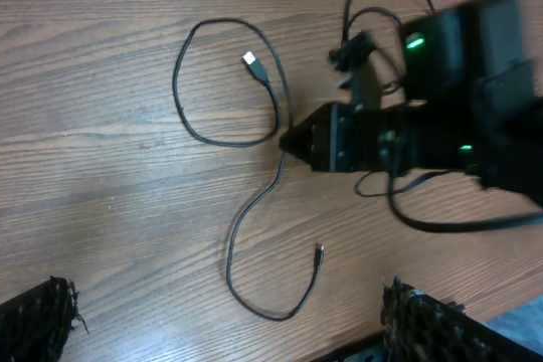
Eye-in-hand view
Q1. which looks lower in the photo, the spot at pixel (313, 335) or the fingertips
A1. the spot at pixel (313, 335)

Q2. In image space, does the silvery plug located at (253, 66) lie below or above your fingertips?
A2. above

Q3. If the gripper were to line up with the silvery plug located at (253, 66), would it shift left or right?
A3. right

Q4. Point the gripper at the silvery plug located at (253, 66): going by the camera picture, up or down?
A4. up

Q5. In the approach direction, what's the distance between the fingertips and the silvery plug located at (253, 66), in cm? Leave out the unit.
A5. 38.5

